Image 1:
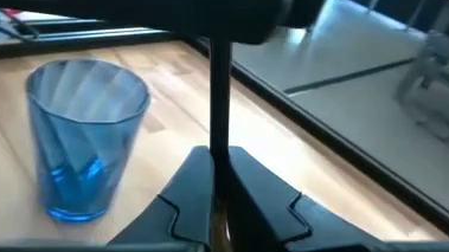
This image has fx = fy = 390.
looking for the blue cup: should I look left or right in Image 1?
left

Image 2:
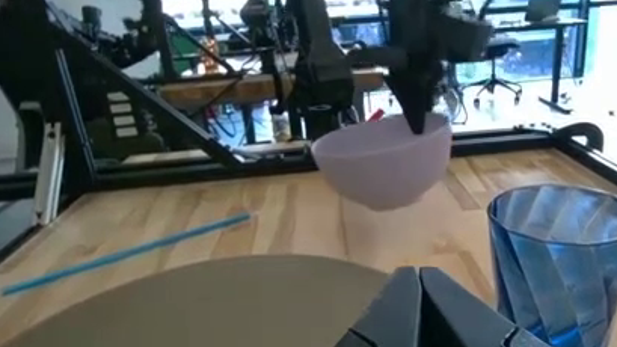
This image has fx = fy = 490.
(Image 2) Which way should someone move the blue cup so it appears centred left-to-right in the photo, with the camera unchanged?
left

